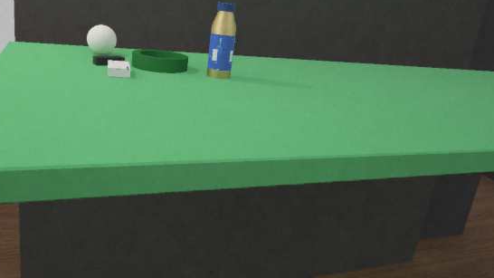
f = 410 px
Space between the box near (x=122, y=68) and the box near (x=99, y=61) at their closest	2.6 cm
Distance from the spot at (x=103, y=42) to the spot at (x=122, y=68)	18.8 cm
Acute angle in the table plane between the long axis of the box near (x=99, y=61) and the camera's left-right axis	42°
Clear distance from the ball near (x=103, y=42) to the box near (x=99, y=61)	7.2 cm
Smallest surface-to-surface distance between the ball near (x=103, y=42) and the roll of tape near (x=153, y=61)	6.9 cm
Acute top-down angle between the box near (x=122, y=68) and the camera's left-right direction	72°
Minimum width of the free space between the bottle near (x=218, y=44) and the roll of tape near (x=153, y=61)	3.9 cm
